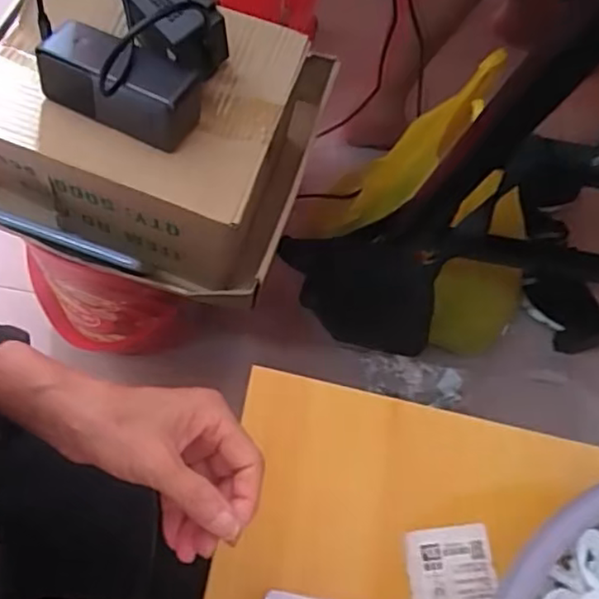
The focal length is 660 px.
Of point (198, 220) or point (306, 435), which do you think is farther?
point (198, 220)

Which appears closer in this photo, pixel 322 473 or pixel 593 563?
pixel 593 563

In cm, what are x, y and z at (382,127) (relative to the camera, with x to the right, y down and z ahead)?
(12.9, -27.3, 105.1)

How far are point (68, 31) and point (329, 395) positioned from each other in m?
0.338

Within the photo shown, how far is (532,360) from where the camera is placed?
108.0 cm

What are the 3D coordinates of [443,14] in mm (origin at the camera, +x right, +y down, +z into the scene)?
(187, -377, 877)

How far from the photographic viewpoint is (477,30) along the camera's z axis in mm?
1038

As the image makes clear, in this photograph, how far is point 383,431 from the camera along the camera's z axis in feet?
1.525

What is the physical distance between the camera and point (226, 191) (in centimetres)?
50.4

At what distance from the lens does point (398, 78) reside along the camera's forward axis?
0.986m

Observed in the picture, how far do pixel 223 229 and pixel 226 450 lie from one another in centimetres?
21.4

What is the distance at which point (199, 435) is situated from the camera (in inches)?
13.96

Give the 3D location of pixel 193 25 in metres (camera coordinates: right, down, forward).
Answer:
(-0.080, -0.208, 0.483)

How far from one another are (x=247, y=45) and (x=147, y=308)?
1.090ft

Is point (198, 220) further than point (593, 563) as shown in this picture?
Yes

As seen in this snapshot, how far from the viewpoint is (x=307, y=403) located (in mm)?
464

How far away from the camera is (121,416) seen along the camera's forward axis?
33.3cm

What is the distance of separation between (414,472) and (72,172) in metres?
0.337

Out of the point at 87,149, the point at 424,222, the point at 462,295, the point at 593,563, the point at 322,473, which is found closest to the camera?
the point at 593,563

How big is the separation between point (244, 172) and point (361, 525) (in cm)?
26.9

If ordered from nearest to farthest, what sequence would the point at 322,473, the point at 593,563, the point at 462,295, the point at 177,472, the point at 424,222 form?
the point at 177,472, the point at 593,563, the point at 322,473, the point at 424,222, the point at 462,295

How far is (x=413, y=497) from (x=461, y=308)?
496 mm

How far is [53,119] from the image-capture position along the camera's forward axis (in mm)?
517
